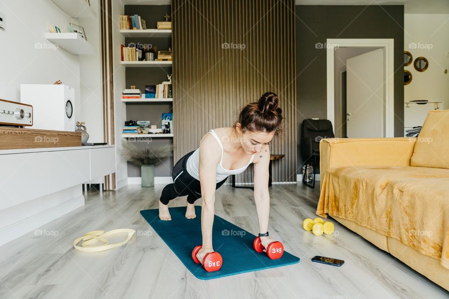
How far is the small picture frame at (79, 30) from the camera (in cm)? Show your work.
Edge pixels: (69, 22), (86, 40)
True size ≈ 26.2 cm
Size in the image = √((86 − 69)² + (40 − 22)²) = 25 px
Focal length ≈ 310 px
Distance from the camera = focal length × true size / size in the image = 310 × 26.2 / 25 = 324.9 cm
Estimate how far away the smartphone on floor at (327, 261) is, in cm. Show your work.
Edge pixels: (312, 258), (343, 264)
True size ≈ 16.6 cm
Size in the image = √((343 − 312)² + (264 − 258)²) = 32 px
Distance from the camera = focal length × true size / size in the image = 310 × 16.6 / 32 = 160.8 cm
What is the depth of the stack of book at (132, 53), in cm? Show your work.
Edge pixels: (121, 53), (142, 53)
True size ≈ 29.9 cm
Size in the image = 142 − 121 = 21 px
Distance from the camera = focal length × true size / size in the image = 310 × 29.9 / 21 = 441.4 cm
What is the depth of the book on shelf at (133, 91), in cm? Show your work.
Edge pixels: (122, 91), (141, 91)
True size ≈ 26.9 cm
Size in the image = 141 − 122 = 19 px
Distance from the camera = focal length × true size / size in the image = 310 × 26.9 / 19 = 438.9 cm
